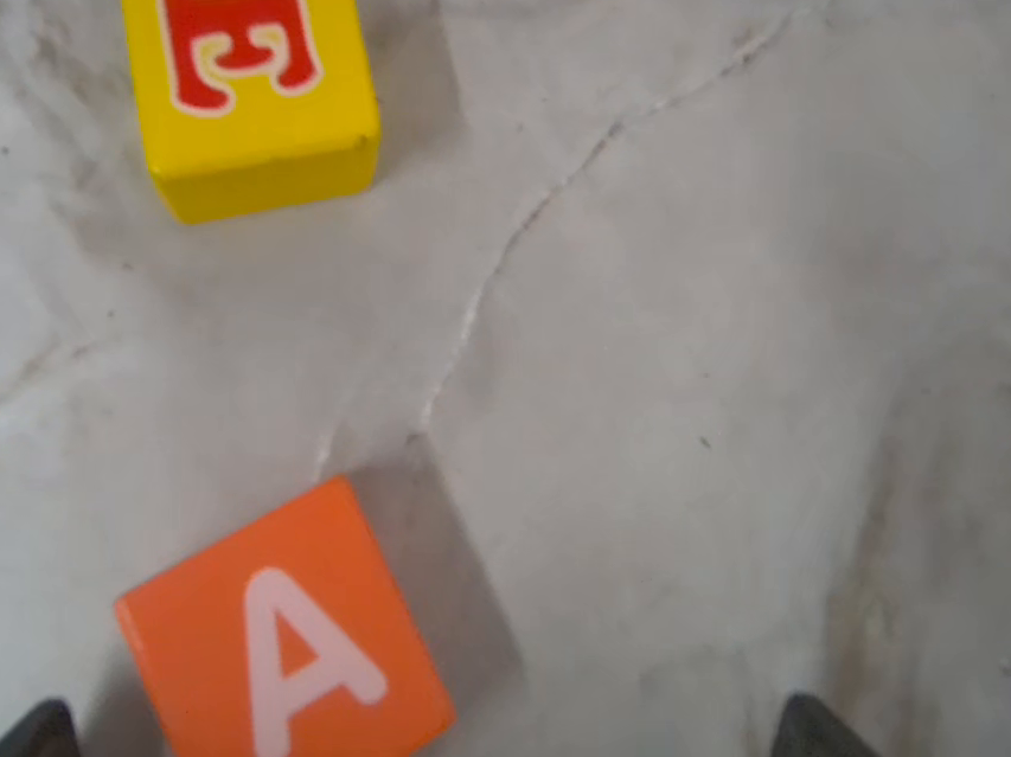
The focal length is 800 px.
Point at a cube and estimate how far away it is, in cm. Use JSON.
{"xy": [261, 127], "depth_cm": 9.6}
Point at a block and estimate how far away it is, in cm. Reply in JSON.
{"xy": [285, 665], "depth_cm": 8.9}
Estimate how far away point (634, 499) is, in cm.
11.2
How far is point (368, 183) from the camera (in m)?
0.11
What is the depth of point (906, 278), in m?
0.12
